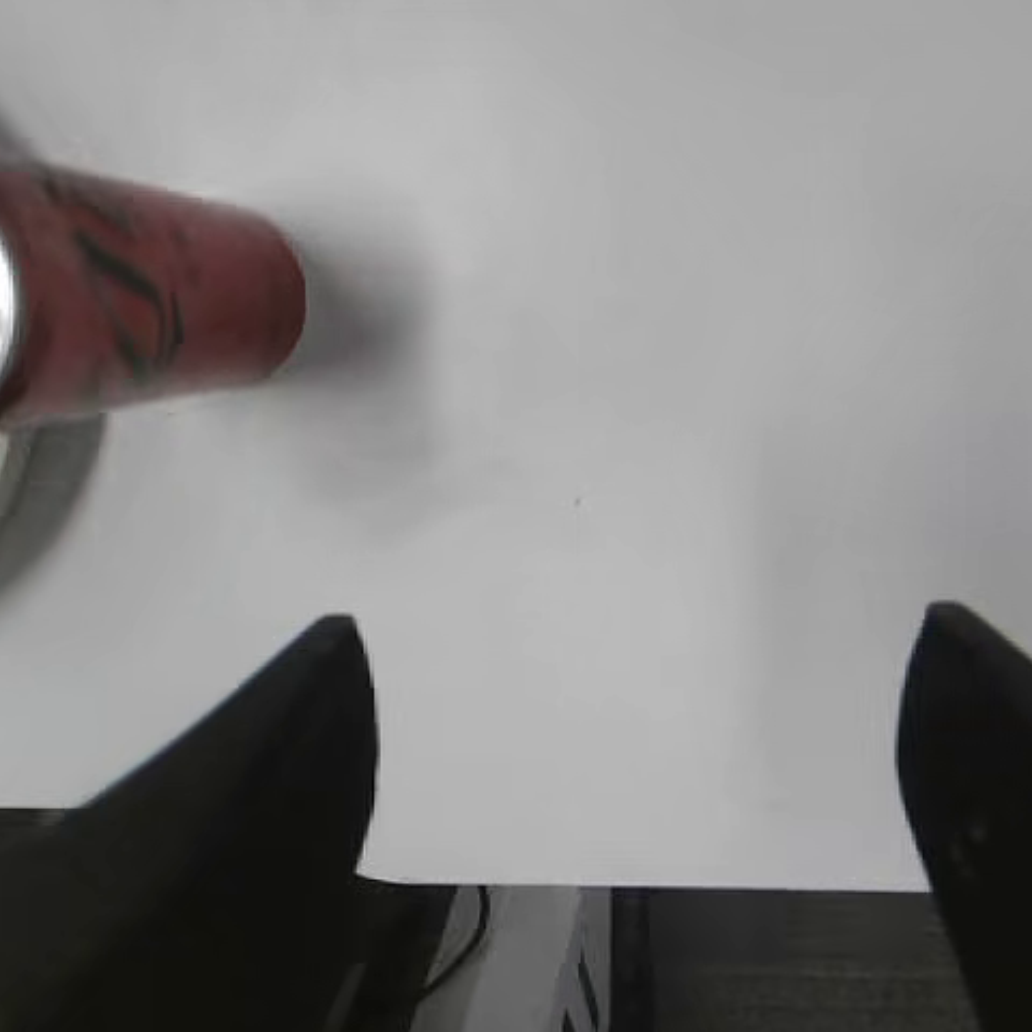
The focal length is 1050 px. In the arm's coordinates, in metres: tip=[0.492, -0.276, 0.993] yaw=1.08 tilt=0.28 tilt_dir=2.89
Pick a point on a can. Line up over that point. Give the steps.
Can: at (112, 291)
Spot straight below the gripper: (676, 453)
Gap right in the image ~ -0.116 m
Gap up in the image ~ 0.048 m
Image right, in the arm's axes = (cos(yaw), sin(yaw)) = (cos(1.08), sin(1.08)) = (0.471, 0.882)
Image up, in the arm's axes = (-sin(yaw), cos(yaw)) = (-0.882, 0.471)
Move = gap right * image right + gap up * image up = -0.116 * (0.471, 0.882) + 0.048 * (-0.882, 0.471) = (-0.097, -0.080) m
New position = tip + move = (0.492, -0.276) + (-0.097, -0.080) = (0.395, -0.356) m
Distance to move = sqrt((-0.097)**2 + (-0.080)**2) = 0.126 m
Lined up before the move (within 0.02 m)? 0.126 >= 0.02, so no
